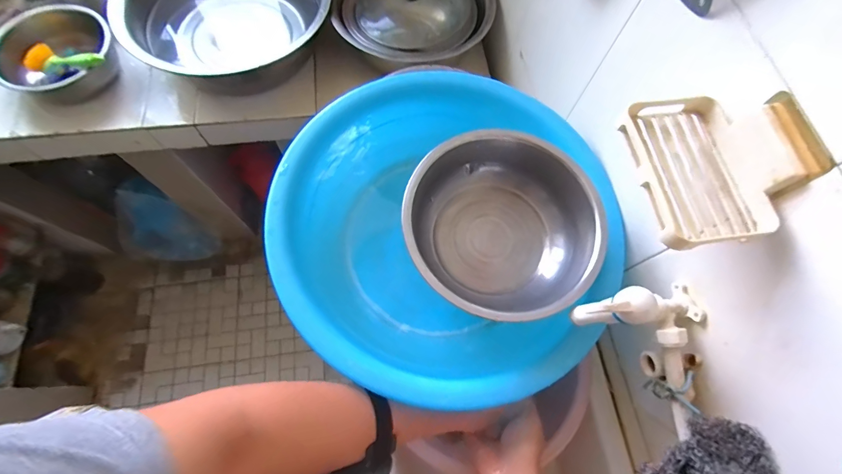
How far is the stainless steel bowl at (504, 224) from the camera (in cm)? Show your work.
Opposite edges: (402, 224), (607, 224)
True size: about 24.1 cm
Apparent size = 607 - 402 = 205 px
Focal length: about 370 px
Depth = focal length * true size / apparent size = 370 * 24.1 / 205 = 43.5 cm
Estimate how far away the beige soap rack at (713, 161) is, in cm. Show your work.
Opposite edges: (633, 162), (835, 162)
True size: about 15.4 cm
Apparent size = 835 - 633 = 202 px
Depth = focal length * true size / apparent size = 370 * 15.4 / 202 = 28.2 cm
